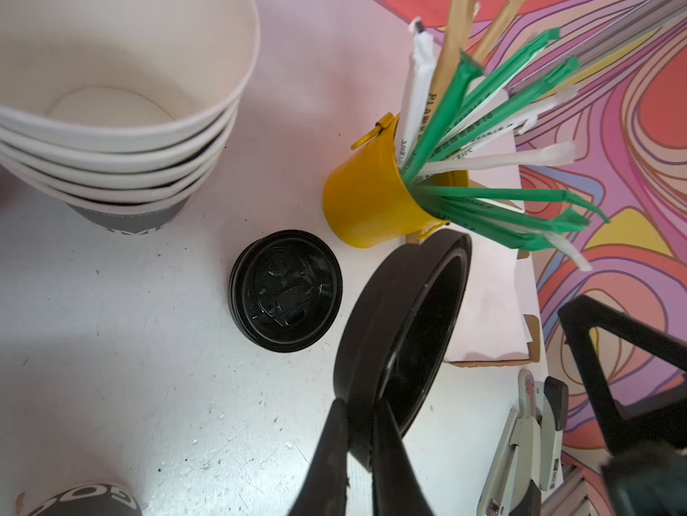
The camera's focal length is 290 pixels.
(1) Estimate the black lid at (284, 280)'s real width, not how big it looks in the image. Answer in millimetres. Number only.
Solution: 91
(2) Depth estimate for the black lid at (284, 280), please. Answer in millimetres. Number only.
Solution: 240
